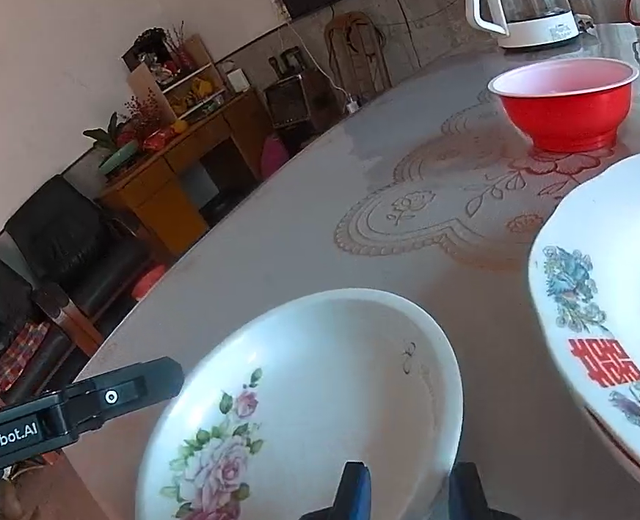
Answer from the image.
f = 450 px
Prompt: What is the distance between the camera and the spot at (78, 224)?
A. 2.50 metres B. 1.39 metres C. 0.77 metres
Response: A

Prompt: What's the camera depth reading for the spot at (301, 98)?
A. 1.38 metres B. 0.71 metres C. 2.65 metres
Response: C

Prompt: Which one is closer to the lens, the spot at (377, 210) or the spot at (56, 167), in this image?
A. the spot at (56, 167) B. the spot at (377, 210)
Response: B

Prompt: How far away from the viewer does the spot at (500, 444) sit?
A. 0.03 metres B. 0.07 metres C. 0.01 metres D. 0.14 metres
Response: D

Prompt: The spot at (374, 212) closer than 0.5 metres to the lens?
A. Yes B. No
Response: A

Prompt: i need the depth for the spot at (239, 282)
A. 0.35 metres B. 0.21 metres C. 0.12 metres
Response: A

